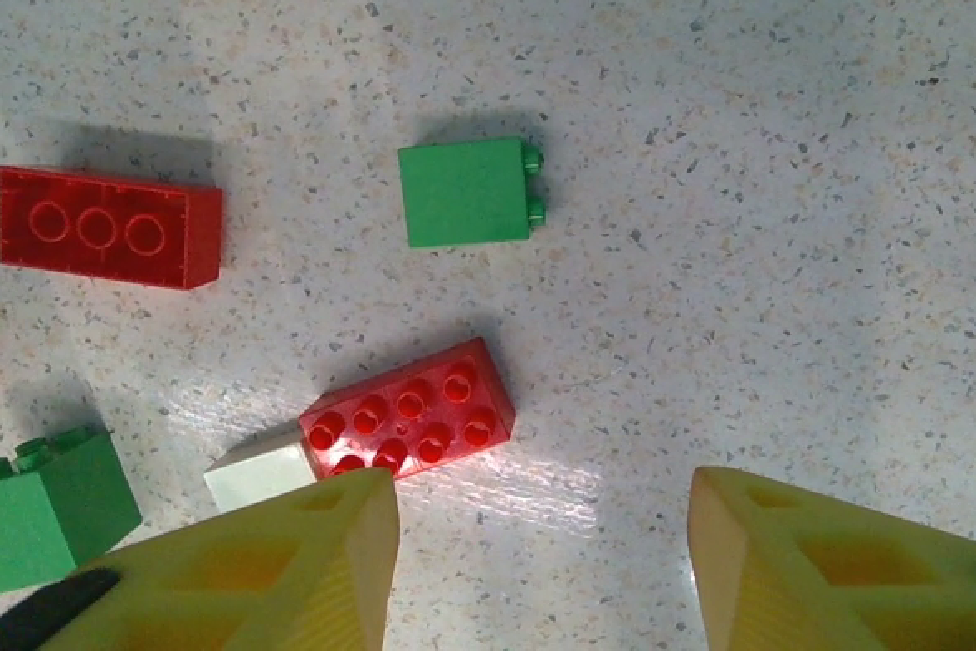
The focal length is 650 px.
1. To crop the red lego seen at 77,223 out of this picture while leaving the green brick seen at 468,195 in, which edge, left or right, should the crop come from?
Left.
2. To close the sideways distance to the red lego seen at 77,223, should the arm shift left or right as seen by the wrist camera?
Left.
